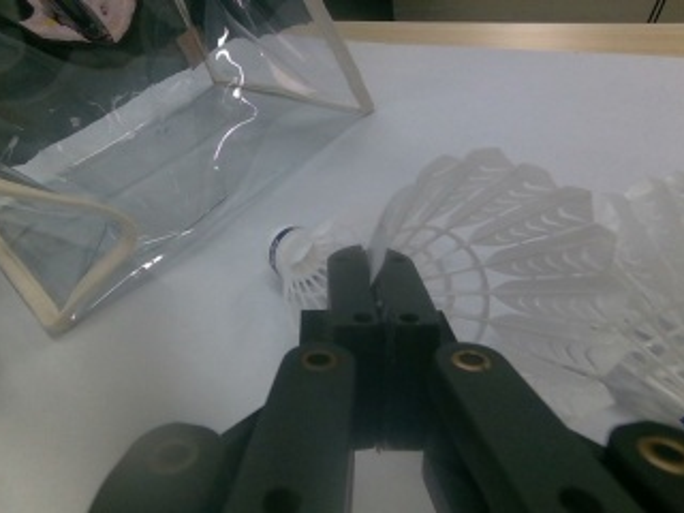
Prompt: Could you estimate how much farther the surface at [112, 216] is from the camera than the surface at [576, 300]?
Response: 9.8 centimeters

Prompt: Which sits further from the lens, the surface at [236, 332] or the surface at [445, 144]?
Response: the surface at [445, 144]

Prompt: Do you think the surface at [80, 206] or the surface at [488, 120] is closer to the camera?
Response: the surface at [80, 206]

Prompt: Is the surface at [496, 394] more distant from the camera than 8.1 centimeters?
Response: nope

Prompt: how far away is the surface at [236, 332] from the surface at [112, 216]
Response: 9.0 centimeters

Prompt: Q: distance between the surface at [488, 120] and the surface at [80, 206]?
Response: 23.1 centimeters

